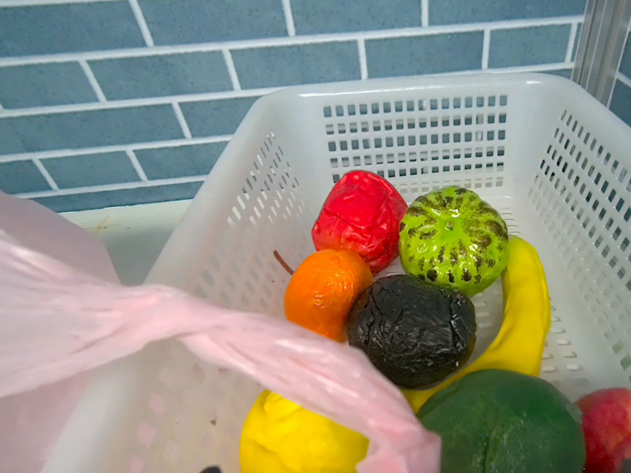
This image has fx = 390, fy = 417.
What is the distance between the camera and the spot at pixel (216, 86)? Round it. approximately 0.42 metres
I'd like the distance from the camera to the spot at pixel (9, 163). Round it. approximately 0.51 metres
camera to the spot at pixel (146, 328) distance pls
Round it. approximately 0.13 metres
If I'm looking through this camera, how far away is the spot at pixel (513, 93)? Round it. approximately 0.33 metres
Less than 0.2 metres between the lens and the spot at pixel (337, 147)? no
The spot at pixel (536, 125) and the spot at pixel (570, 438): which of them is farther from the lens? the spot at pixel (536, 125)
